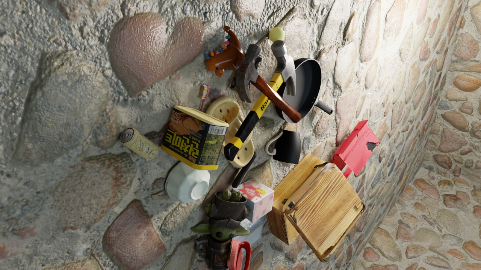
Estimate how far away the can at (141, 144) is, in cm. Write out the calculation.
Edge pixels: (122, 131), (155, 157)
Physical span across the view ≈ 8.4 cm
Span in the image = √((155 - 122)² + (157 - 131)²) = 42 px
Focal length ≈ 340 px
Distance = focal length · physical span / span in the image = 340 · 8.4 / 42 = 68.0 cm
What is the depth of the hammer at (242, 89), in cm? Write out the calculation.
Edge pixels: (248, 46), (237, 152)
Physical span across the view ≈ 26.7 cm
Span in the image = √((248 - 237)² + (152 - 46)²) = 107 px
Distance = focal length · physical span / span in the image = 340 · 26.7 / 107 = 84.8 cm
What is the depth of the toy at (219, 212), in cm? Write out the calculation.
Edge pixels: (191, 230), (249, 231)
Physical span across the view ≈ 16.2 cm
Span in the image = √((249 - 191)² + (231 - 230)²) = 58 px
Distance = focal length · physical span / span in the image = 340 · 16.2 / 58 = 95.0 cm
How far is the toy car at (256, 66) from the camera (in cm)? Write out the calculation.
Edge pixels: (260, 55), (230, 90)
Physical span across the view ≈ 11.4 cm
Span in the image = √((260 - 230)² + (90 - 55)²) = 46 px
Distance = focal length · physical span / span in the image = 340 · 11.4 / 46 = 84.3 cm
